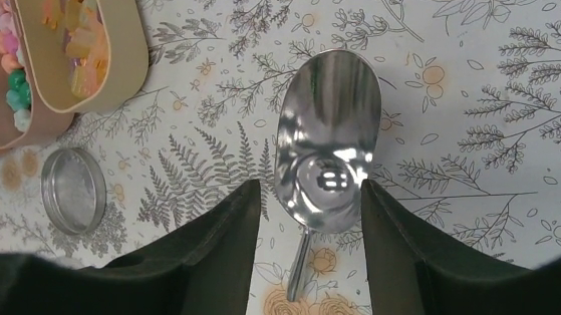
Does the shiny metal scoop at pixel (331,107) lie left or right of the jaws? Right, as far as I can tell.
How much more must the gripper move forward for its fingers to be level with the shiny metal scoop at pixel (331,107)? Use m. The shiny metal scoop at pixel (331,107): 0.061 meters.
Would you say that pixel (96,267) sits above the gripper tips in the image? No.
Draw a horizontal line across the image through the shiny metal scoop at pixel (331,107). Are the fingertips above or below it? The fingertips appear below the shiny metal scoop at pixel (331,107) in the image.
